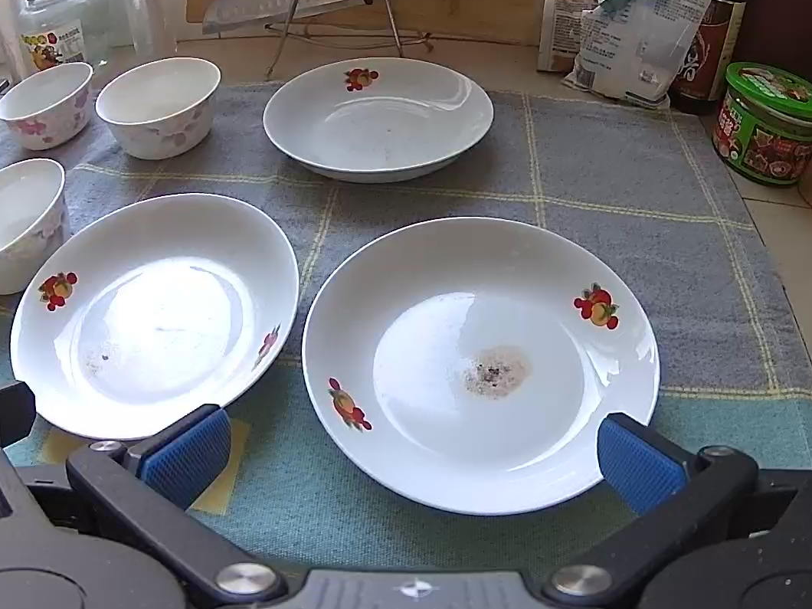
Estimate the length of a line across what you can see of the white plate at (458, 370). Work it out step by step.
Physical size: about 17.8 cm
Edge pixels: (303, 366), (658, 366)
Apparent size = 658 - 303 = 355 px
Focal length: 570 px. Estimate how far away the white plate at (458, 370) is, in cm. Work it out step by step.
Depth = focal length * physical size / apparent size = 570 * 17.8 / 355 = 28.6 cm
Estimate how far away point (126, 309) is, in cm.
32.4
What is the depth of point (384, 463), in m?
0.245
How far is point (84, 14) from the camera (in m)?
0.521
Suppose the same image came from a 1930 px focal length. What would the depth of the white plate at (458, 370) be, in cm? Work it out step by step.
Depth = focal length * physical size / apparent size = 1930 * 17.8 / 355 = 96.8 cm
